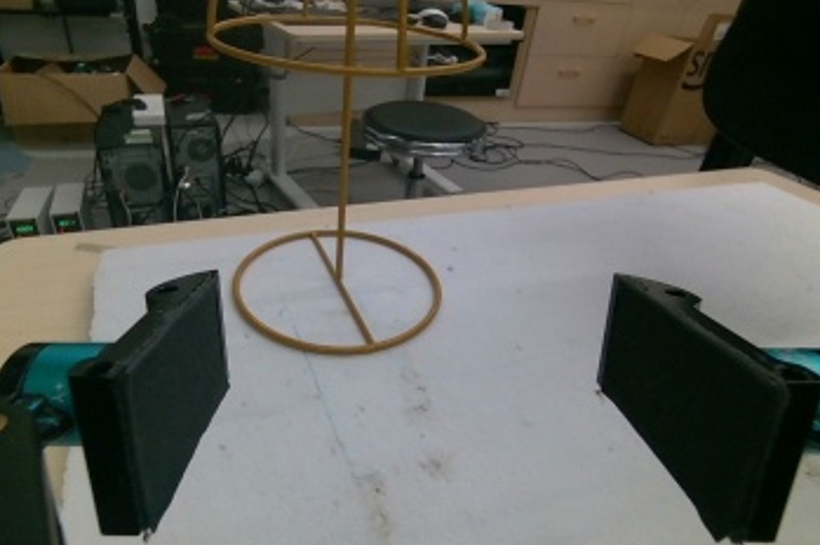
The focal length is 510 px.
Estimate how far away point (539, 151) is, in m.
2.666
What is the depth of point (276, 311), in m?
0.371
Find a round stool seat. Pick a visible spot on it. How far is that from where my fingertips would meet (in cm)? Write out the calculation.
Where the fingertips would meet: at (407, 311), depth ≈ 11.4 cm
Round stool seat: at (414, 128), depth ≈ 124.1 cm
Ahead = object depth − fingertip depth = 124.1 − 11.4 = 112.7 cm
Right of the fingertips ≈ 11.2 cm
Down from the fingertips ≈ -37.1 cm
Total distance = √(ahead² + right² + down²) = √(112.7² + 11.2² + (-37.1)²) = 119.2 cm
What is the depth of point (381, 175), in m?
2.275
